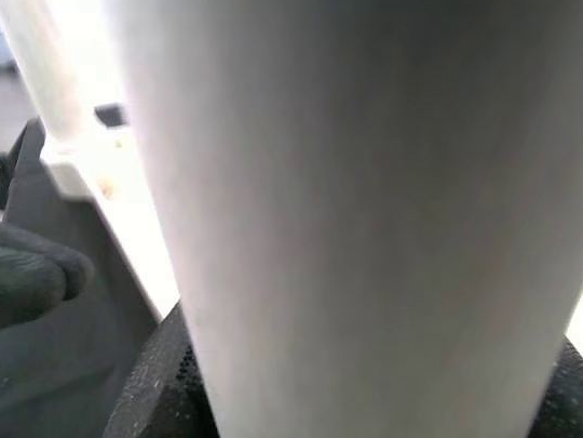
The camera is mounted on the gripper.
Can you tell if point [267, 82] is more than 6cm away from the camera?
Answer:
no
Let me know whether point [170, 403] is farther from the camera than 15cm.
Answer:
no
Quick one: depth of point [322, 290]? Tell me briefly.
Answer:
Measured from the camera, point [322, 290] is 5.2cm away.
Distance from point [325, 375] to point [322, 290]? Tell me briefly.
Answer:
In the real scene, point [322, 290] and point [325, 375] are separated by 1.4cm, point to point.
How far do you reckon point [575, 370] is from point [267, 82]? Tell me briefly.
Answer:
The distance from point [575, 370] to point [267, 82] is 6.3cm.
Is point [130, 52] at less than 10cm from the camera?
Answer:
yes
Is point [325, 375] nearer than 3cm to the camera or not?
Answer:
no
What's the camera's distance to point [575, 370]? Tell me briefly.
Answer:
The camera is separated from point [575, 370] by 6.6cm.
